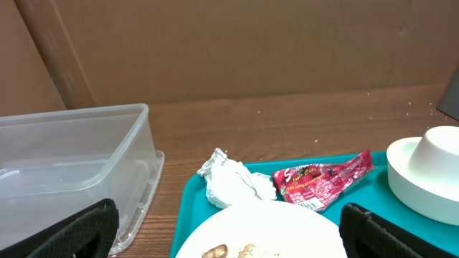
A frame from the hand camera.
Prompt: From the spot where the gripper fingertips meet, where is the red wrapper? I want three numbers in m, along the camera axes x right, y down, z forward.
Response: (0.107, 0.038, 0.207)

